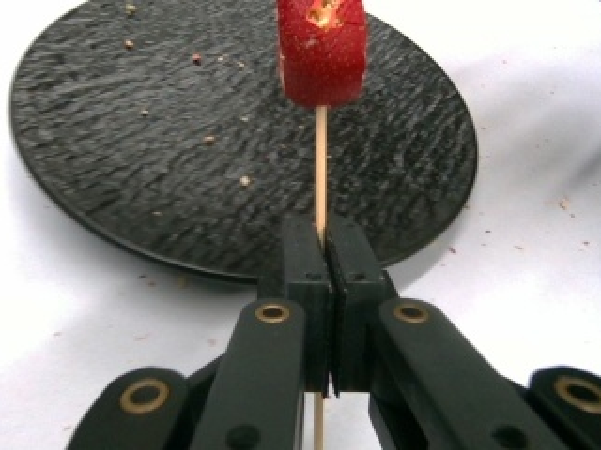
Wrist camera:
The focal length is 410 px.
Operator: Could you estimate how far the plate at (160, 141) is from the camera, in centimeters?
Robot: About 17.1 centimeters
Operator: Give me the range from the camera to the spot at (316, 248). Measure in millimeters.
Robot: About 90 millimeters
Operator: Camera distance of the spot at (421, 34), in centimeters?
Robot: About 29.8 centimeters
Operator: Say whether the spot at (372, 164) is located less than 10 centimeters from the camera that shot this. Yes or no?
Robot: No
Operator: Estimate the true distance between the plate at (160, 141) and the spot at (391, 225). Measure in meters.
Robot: About 0.102 meters
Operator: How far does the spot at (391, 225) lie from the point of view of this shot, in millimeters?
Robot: About 159 millimeters
